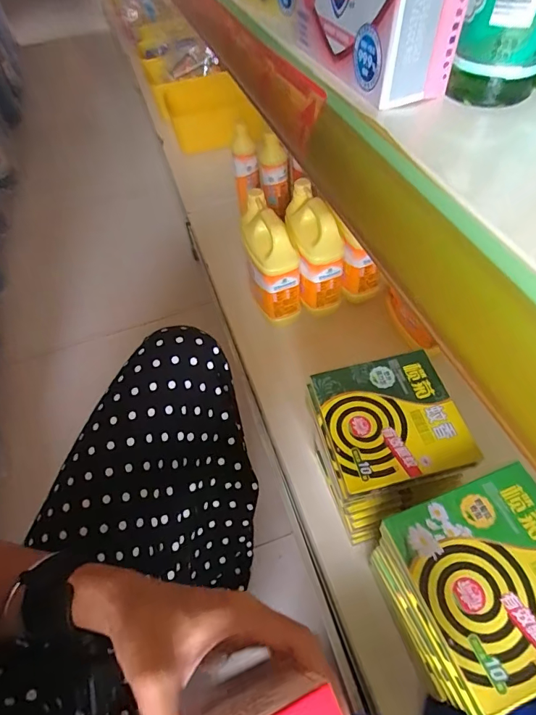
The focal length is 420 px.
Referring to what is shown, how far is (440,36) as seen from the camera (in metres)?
0.179

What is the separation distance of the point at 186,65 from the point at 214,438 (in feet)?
4.307

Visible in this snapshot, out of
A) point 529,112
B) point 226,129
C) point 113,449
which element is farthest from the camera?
point 226,129

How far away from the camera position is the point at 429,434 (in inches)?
16.87

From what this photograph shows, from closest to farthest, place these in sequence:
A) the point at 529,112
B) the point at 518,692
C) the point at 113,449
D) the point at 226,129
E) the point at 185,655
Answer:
the point at 529,112, the point at 185,655, the point at 518,692, the point at 113,449, the point at 226,129

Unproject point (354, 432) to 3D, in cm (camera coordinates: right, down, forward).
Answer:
(9.0, 7.8, 43.8)

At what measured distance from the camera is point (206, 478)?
454mm

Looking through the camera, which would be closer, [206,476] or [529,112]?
[529,112]

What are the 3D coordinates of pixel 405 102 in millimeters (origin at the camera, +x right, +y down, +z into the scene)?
(64, -119, 196)

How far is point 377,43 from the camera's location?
7.19 inches

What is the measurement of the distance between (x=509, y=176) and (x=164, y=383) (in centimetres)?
33.8

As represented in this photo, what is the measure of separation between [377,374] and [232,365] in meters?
0.356

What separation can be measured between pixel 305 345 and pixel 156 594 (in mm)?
635

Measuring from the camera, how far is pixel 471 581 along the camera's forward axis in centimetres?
32.6

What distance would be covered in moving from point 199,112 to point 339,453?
1.207 meters

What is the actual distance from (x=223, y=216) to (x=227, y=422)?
768 millimetres

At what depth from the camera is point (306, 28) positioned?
0.238 m

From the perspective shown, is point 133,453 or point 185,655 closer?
point 185,655

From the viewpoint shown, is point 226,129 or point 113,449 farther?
point 226,129

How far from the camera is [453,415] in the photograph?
43.7cm

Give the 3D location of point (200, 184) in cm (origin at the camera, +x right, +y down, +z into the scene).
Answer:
(-21.3, -54.4, 132.3)

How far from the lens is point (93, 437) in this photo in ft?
1.387

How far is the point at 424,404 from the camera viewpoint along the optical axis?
1.465 feet
